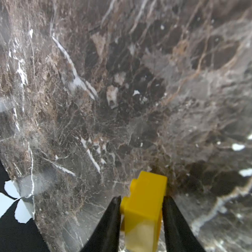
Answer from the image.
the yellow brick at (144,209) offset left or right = right 0.3 cm
